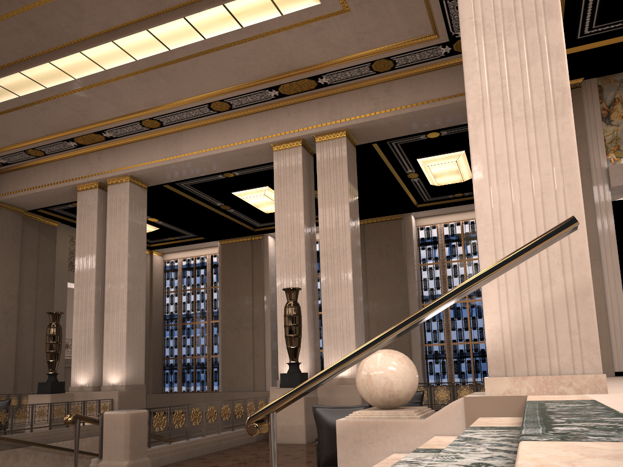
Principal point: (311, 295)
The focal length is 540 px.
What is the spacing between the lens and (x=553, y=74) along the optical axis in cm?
378

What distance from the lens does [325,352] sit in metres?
11.0

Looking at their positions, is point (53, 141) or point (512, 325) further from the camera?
point (53, 141)

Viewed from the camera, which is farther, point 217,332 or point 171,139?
point 217,332

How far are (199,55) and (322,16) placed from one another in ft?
8.35

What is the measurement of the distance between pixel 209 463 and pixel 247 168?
8167 millimetres

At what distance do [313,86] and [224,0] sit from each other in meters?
2.94

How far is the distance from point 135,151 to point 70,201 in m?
3.33

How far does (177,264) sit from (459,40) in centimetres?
1474

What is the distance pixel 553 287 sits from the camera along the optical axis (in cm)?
360

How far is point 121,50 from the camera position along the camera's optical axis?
10.1 meters

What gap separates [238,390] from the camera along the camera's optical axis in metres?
19.2

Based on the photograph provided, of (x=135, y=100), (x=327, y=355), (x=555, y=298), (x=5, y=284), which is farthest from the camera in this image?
(x=5, y=284)

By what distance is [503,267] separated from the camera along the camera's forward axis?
3.10m

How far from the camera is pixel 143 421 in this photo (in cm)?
644

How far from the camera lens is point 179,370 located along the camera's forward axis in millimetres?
21001

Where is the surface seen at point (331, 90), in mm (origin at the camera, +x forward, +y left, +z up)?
(11506, -424, 4383)

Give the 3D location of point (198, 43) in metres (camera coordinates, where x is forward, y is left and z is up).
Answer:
(9.93, 2.09, 4.66)

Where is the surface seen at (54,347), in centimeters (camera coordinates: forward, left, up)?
(1203, 577, -118)

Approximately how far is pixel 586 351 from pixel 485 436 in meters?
1.36

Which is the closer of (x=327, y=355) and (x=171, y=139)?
(x=327, y=355)

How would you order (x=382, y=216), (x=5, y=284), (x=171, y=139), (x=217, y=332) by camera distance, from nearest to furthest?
(x=171, y=139) → (x=5, y=284) → (x=382, y=216) → (x=217, y=332)

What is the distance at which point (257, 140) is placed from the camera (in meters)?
12.1
